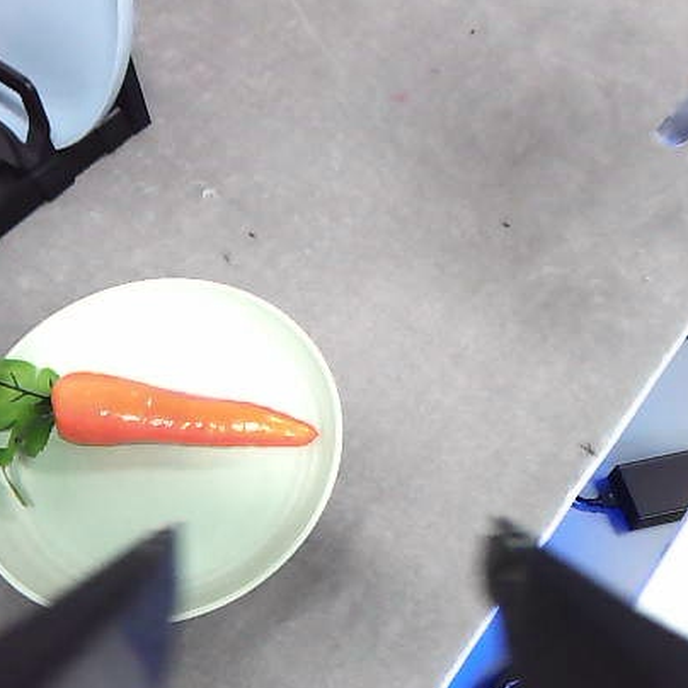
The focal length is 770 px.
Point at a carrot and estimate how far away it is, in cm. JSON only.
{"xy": [101, 409], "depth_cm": 40.7}
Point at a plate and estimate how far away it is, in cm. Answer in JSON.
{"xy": [244, 506], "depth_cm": 41.4}
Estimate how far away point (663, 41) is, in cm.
56.9
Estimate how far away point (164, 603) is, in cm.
11.6
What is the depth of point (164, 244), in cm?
49.8
